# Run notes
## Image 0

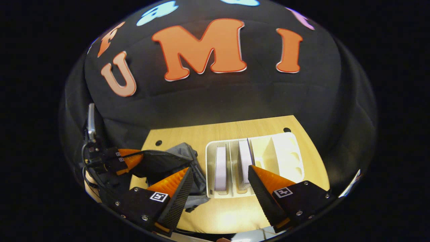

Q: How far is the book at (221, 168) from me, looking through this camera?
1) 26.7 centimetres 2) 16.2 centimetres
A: 1)
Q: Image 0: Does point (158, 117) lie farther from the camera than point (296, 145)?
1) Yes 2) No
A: 1)
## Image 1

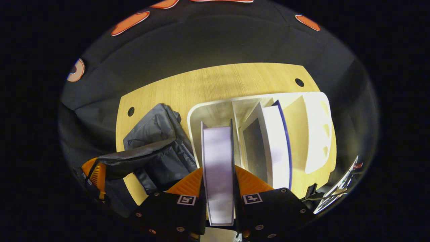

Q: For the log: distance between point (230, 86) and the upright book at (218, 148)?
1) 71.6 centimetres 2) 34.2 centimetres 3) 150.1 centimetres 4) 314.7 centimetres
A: 2)
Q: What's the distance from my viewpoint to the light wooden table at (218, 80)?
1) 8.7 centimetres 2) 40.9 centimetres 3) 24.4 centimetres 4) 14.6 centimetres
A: 2)
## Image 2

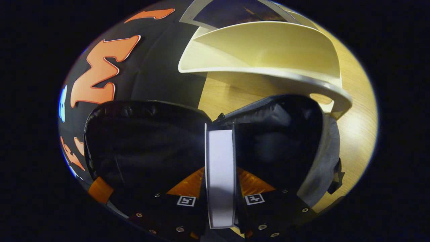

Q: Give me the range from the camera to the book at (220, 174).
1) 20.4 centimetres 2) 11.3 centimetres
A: 2)
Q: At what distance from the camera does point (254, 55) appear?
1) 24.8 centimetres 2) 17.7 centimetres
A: 2)
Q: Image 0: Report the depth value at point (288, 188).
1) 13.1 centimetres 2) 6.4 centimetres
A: 2)
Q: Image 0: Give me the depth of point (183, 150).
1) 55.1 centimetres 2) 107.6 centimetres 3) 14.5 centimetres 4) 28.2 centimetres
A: 1)
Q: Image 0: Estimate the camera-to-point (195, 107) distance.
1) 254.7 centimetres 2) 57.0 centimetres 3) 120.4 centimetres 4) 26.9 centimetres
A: 2)
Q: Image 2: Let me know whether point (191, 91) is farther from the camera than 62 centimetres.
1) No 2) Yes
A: 1)
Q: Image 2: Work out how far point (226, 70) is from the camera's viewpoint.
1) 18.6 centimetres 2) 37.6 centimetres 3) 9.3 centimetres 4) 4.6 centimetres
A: 3)
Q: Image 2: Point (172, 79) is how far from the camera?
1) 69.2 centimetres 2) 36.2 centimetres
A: 2)
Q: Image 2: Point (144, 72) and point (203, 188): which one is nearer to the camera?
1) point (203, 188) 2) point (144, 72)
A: 1)
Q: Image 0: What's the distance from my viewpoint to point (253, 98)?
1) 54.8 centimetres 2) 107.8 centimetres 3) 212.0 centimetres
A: 1)
